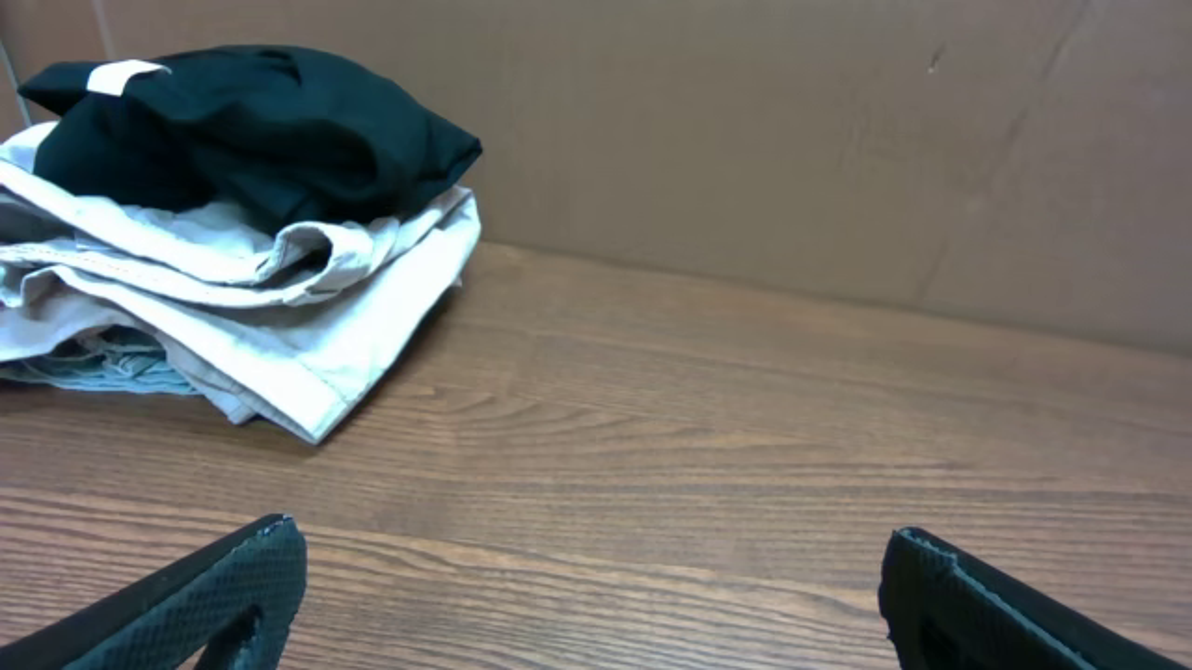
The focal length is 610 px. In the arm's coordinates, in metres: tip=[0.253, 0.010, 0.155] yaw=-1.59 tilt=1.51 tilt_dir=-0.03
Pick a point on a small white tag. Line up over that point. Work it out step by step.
Small white tag: pixel (108, 77)
Where the gripper would land: below the picture
Error right in the picture: about -0.265 m
Error up in the picture: about 0.279 m
Picture right, in the arm's axes = (cos(yaw), sin(yaw)) = (cos(-1.59), sin(-1.59)) = (-0.019, -1.000)
Picture up, in the arm's axes = (-sin(yaw), cos(yaw)) = (1.000, -0.019)
Move = error right * picture right + error up * picture up = -0.265 * (-0.019, -1.000) + 0.279 * (1.000, -0.019) = (0.284, 0.260) m
Target = tip + move = (0.253, 0.010) + (0.284, 0.260) = (0.537, 0.270) m
Length of the move = sqrt(0.284^2 + 0.260^2) = 0.385 m
Lined up before moving (within 0.02 m)? 0.385 >= 0.02, so no
